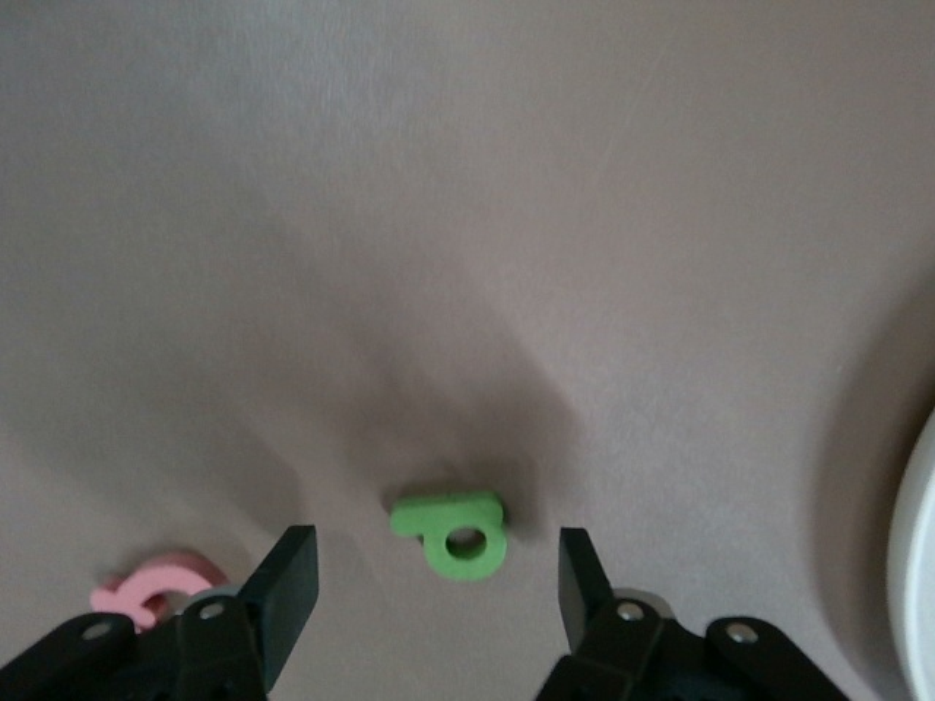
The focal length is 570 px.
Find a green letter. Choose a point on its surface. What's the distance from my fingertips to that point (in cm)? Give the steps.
Where the fingertips would meet: pixel (436, 570), depth ≈ 16.4 cm
Green letter: pixel (455, 530), depth ≈ 16.5 cm
Forward = object depth - fingertip depth = 16.5 - 16.4 = 0.1 cm
Right of the fingertips ≈ 0.5 cm
Down from the fingertips ≈ -1.1 cm
Straight-line distance = sqrt(forward^2 + right^2 + down^2) = sqrt(0.1^2 + 0.5^2 + (-1.1)^2) = 1.2 cm
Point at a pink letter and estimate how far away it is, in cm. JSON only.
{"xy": [154, 583], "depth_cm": 15.9}
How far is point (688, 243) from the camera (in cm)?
15.6
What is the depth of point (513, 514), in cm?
16.7
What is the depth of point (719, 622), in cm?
10.7
